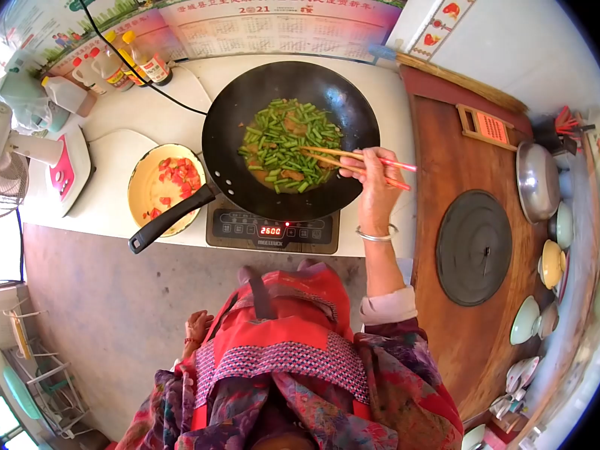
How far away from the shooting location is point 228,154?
408 mm

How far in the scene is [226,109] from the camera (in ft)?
1.299

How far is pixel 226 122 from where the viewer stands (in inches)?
15.91

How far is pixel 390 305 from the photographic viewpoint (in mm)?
294

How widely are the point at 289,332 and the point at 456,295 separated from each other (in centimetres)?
46.5

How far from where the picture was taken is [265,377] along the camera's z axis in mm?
206

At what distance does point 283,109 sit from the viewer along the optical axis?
1.468ft

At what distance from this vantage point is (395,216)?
564 mm

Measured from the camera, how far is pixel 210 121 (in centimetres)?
37.8

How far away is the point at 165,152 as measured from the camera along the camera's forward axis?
0.512 metres

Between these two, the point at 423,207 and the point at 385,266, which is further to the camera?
the point at 423,207

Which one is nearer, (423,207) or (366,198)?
(366,198)

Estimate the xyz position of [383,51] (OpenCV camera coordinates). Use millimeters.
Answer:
(226, -445, 442)

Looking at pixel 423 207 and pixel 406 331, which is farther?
pixel 423 207

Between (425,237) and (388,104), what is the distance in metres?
0.369

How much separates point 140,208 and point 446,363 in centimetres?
94.5

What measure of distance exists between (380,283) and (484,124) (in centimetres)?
57.7

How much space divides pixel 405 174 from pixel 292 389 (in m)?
0.552

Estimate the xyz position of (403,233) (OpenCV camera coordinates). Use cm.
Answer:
(26.9, 2.3, 56.0)

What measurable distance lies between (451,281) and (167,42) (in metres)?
0.996

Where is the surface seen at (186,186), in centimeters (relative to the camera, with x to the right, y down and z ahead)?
(-27.5, -9.4, 50.8)
